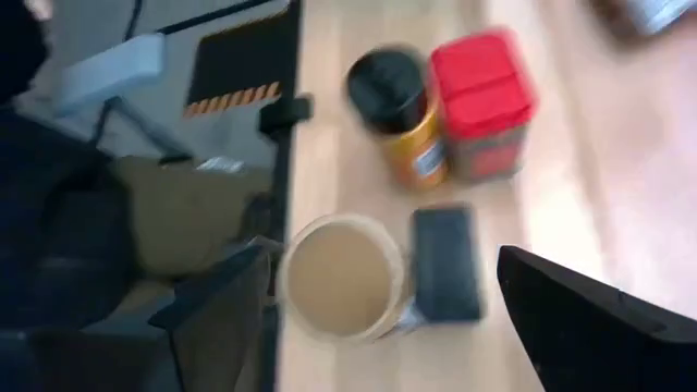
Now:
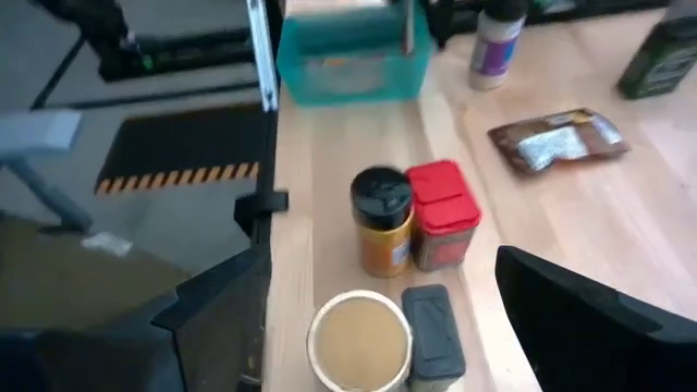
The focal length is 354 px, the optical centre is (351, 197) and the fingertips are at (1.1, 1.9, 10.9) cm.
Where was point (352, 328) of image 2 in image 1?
[323, 265]
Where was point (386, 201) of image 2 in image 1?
[390, 96]
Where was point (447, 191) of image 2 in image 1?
[487, 74]
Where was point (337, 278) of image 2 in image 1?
[362, 195]
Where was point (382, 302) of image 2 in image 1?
[368, 231]
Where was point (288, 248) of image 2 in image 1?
[310, 163]
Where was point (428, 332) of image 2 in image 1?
[439, 263]
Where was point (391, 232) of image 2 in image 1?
[407, 136]
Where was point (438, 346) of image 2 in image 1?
[449, 282]
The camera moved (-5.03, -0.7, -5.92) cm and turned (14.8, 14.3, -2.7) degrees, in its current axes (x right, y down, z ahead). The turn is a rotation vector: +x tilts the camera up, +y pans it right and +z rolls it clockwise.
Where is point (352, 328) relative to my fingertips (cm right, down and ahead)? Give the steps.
Same point in image 1: (323, 265)
Lens distortion: small
With the camera's turn undone = (323, 265) rotated by (-14.8, -14.3, 2.7) degrees = (217, 371)
Parallax in x = 217 − 352 = -135 px
Pixels from centre = 217 − 351 = -134 px
Depth = (focal length × move right − pixels from centre × move ahead) ÷ parallax = (354 × (-5.03) − (-134) × (-5.92)) ÷ (-135) = (-1780.62 − 793.28) ÷ (-135) = -2573.9 ÷ (-135) = 19.1 cm
Right of the camera = (x − centre x) × depth ÷ focal length = (352 − 351) × 19.1 ÷ 354 = 0.1 cm
Down from the camera = (y − centre y) × depth ÷ focal length = (328 − 197) × 19.1 ÷ 354 = 7.1 cm
Offset = (right, down, depth) − fingertips = (0.1, 7.1, 19.1) − (1.1, 1.9, 10.9) = (-1.0, 5.2, 8.2) cm
Between the fingers? no
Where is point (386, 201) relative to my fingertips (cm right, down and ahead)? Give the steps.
Same point in image 1: (390, 96)
Lens distortion: small
With the camera's turn undone = (390, 96) rotated by (-14.8, -14.3, 2.7) degrees = (303, 190)
Parallax in x = 303 − 386 = -83 px
Pixels from centre = 303 − 351 = -48 px
Depth = (focal length × move right − pixels from centre × move ahead) ÷ parallax = (354 × (-5.03) − (-48) × (-5.92)) ÷ (-83) = (-1780.62 − 284.16) ÷ (-83) = -2064.78 ÷ (-83) = 24.9 cm
Right of the camera = (x − centre x) × depth ÷ focal length = (386 − 351) × 24.9 ÷ 354 = 2.5 cm
Down from the camera = (y − centre y) × depth ÷ focal length = (201 − 197) × 24.9 ÷ 354 = 0.3 cm
Offset = (right, down, depth) − fingertips = (2.5, 0.3, 24.9) − (1.1, 1.9, 10.9) = (1.4, -1.6, 14.0) cm
Between the fingers? no
